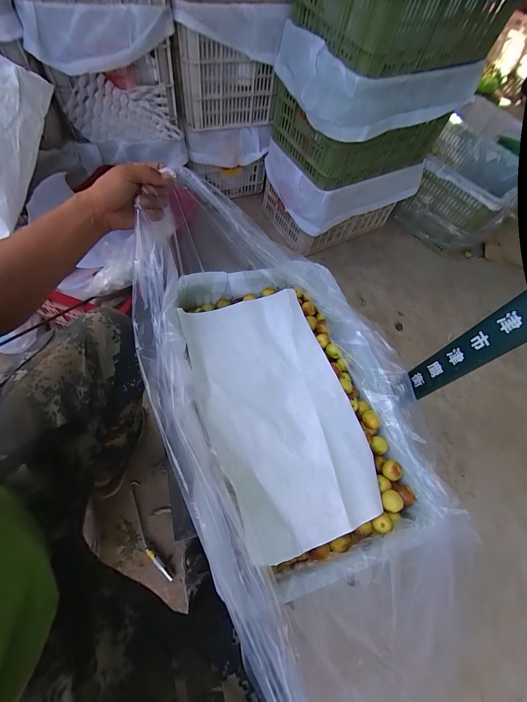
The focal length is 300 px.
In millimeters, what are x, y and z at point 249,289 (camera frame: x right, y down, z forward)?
(-33, -141, 691)

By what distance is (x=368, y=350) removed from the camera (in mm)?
585

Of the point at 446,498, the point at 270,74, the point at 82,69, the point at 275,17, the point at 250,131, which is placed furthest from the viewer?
the point at 250,131

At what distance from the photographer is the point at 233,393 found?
539mm

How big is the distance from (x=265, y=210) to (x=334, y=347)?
3.490ft

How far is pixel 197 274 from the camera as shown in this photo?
658 mm

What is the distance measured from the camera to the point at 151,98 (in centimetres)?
98.2

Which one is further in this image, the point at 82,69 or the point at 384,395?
the point at 82,69

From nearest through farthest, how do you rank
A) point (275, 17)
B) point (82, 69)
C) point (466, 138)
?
point (82, 69) → point (275, 17) → point (466, 138)

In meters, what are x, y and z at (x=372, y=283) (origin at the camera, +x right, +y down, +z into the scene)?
(0.451, -0.279, 1.244)

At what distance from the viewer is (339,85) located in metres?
0.812

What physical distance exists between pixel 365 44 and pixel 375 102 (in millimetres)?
124

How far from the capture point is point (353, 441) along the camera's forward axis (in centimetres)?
52.7

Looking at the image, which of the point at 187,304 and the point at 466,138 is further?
the point at 466,138

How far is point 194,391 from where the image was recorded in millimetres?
512

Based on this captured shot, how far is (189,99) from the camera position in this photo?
106.6 centimetres

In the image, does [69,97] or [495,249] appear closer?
[69,97]

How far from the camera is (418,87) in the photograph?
2.758 feet

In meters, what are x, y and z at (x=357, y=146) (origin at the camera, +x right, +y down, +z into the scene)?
(0.318, -0.688, 1.009)

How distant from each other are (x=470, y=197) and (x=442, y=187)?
0.363 feet

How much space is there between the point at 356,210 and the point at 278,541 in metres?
1.154

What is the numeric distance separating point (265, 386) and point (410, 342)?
87.4 centimetres

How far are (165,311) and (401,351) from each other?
104.0cm
